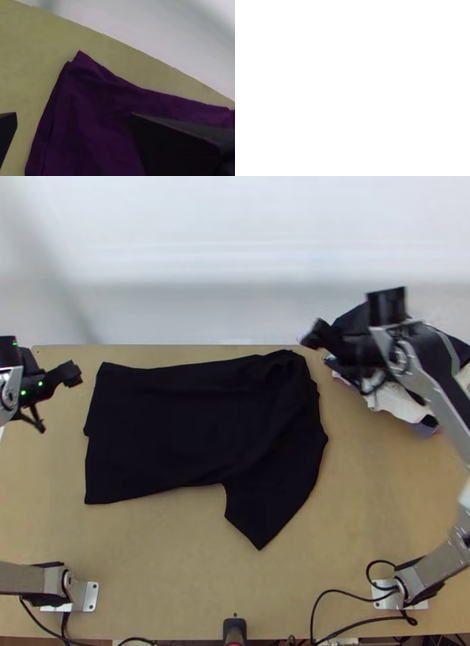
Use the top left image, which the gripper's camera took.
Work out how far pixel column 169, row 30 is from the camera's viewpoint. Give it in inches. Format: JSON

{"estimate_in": 19.0}

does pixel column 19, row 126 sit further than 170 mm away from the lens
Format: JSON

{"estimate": true}

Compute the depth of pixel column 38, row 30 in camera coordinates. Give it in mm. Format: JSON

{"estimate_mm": 326}

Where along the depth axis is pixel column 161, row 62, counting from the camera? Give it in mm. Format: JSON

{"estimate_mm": 447}

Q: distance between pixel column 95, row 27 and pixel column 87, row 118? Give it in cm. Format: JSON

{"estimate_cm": 29.6}

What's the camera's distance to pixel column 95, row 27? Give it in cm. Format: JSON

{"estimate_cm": 49.5}

